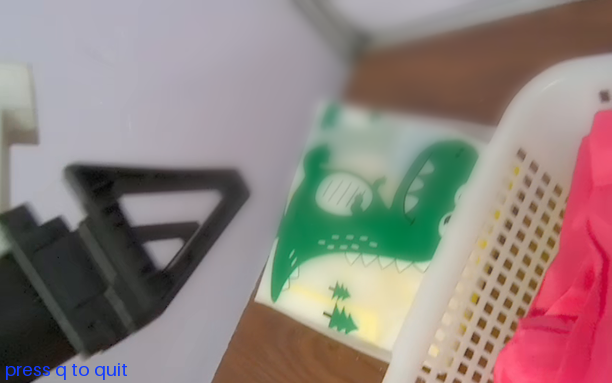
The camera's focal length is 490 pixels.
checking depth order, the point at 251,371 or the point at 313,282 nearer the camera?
point at 313,282
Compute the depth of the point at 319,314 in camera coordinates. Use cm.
46.4
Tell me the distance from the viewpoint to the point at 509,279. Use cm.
32.7
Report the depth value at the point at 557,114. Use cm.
32.8
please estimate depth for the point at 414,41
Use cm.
67.1
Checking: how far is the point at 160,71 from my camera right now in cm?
65.4
